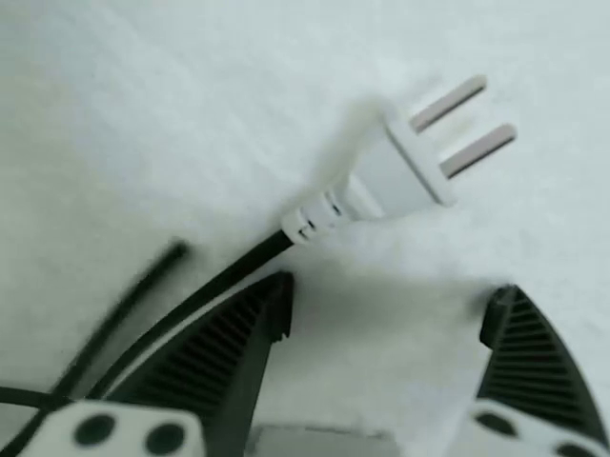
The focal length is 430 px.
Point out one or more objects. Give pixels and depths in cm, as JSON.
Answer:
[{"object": "two-prong plug", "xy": [400, 181], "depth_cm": 9.1}]

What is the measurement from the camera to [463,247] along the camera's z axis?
11.0 centimetres

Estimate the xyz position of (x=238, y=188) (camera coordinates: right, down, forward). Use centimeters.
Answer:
(-1.5, -0.8, 10.4)

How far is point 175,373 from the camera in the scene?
3.42 inches

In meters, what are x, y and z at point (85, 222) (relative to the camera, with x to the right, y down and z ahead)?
(-0.055, 0.000, 0.111)

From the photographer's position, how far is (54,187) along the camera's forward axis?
0.348 ft

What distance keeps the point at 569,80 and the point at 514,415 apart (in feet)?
0.22

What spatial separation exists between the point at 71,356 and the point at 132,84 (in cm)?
8.9

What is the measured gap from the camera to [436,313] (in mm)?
121

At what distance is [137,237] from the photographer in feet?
0.37

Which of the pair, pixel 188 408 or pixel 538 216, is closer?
pixel 188 408

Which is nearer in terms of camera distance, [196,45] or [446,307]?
[196,45]

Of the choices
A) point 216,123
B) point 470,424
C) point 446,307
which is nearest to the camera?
point 470,424

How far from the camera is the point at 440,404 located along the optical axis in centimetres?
13.9

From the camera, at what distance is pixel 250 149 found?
0.10m

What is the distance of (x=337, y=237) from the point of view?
110mm

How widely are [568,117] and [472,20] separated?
0.03 metres

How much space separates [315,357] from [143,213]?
65mm
